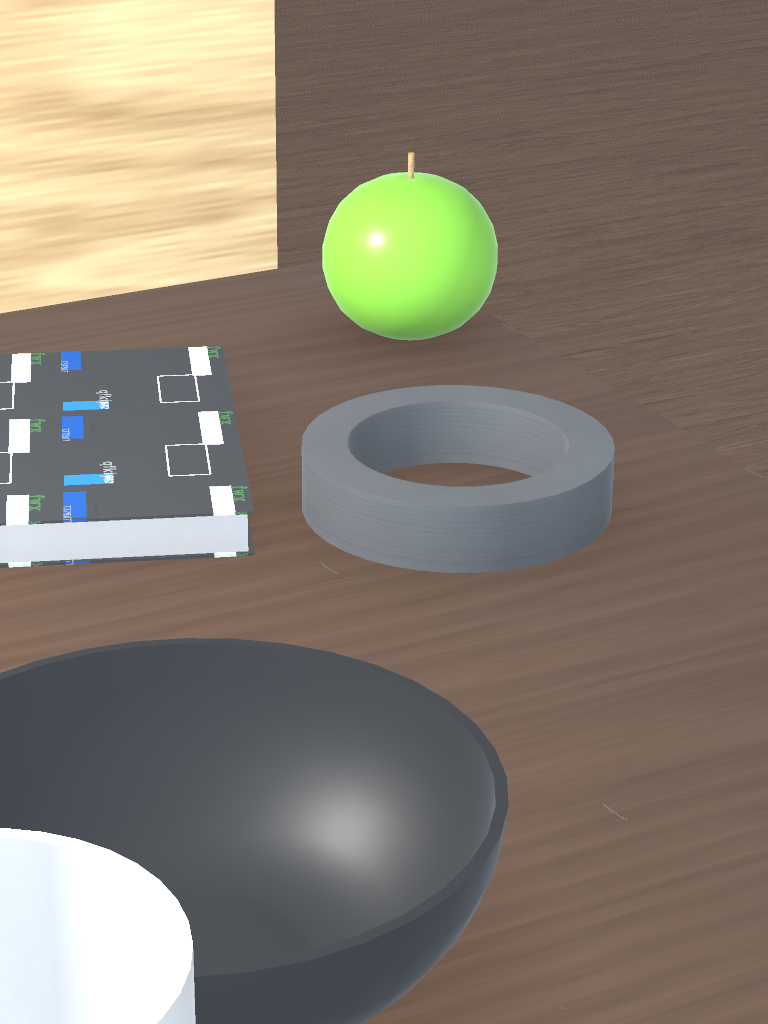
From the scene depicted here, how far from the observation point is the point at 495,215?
3938mm

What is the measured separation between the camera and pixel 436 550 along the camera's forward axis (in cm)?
78.3

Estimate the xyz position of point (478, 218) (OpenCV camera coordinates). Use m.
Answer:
(0.038, -0.117, 0.961)

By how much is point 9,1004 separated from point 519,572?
36.2cm

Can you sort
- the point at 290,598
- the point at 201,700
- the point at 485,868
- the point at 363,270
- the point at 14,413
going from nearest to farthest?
the point at 485,868
the point at 201,700
the point at 290,598
the point at 14,413
the point at 363,270

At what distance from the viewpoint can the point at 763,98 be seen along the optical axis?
4.633m

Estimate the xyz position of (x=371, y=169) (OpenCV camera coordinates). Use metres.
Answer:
(-0.022, -0.595, 4.175)

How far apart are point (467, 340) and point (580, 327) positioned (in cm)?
248.9

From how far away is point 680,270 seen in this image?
3689 mm

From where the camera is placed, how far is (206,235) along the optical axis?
1.200m

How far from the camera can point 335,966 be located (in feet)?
1.649

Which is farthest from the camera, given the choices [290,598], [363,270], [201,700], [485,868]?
[363,270]

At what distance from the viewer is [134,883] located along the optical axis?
1.394 feet

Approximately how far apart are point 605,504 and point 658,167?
346.2cm

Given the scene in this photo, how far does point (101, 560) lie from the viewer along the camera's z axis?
2.594 ft

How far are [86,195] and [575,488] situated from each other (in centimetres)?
44.9

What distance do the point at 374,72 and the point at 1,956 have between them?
4454 millimetres

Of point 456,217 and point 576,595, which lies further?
point 456,217

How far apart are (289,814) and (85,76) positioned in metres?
0.602

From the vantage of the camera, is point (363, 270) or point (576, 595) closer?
point (576, 595)

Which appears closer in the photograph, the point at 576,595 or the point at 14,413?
the point at 576,595

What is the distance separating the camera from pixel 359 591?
0.773 meters

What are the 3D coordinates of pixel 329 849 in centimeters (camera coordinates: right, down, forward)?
(-1.4, 8.6, 61.2)
